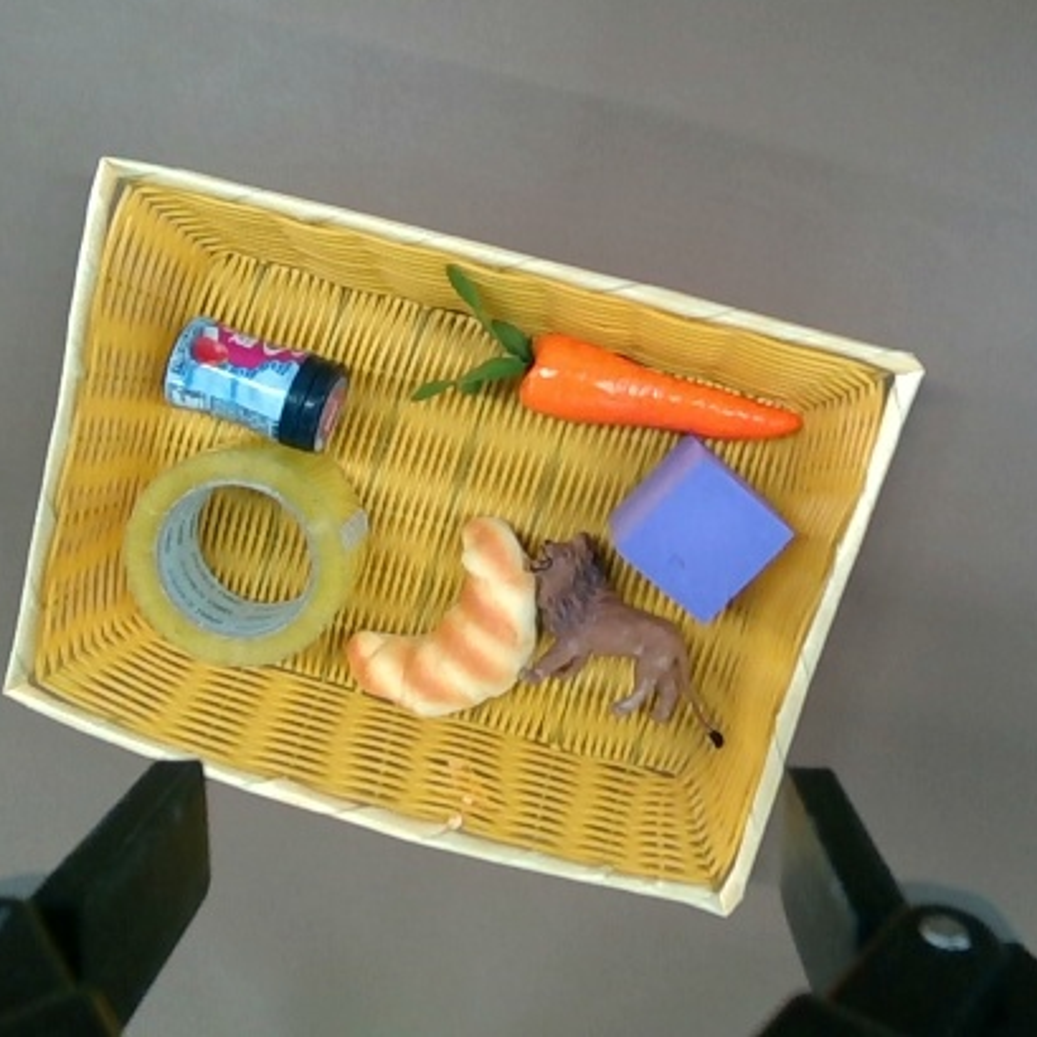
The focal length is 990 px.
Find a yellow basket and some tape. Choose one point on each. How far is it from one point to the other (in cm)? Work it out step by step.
Yellow basket: at (543, 782), depth: about 52.1 cm
Tape: at (226, 630), depth: about 49.5 cm
Gap in the image plane: about 18.1 cm
Depth gap = 52.1 - 49.5 = 2.6 cm
Total distance = sqrt(gap in the image plane^2 + depth gap^2) = sqrt(18.1^2 + 2.6^2) = 18.3 cm
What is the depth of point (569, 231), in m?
0.505
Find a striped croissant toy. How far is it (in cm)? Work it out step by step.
Position in the image: (442, 670)
Opposite edges: (394, 700), (527, 568)
Span in pixels = sqrt((527 - 394)^2 + (700 - 568)^2) = 187 px
Real span: about 9.9 cm
Distance = focal length * real span / span in pixels = 990 * 9.9 / 187 = 52.4 cm
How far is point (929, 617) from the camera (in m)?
0.524
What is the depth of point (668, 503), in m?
0.458
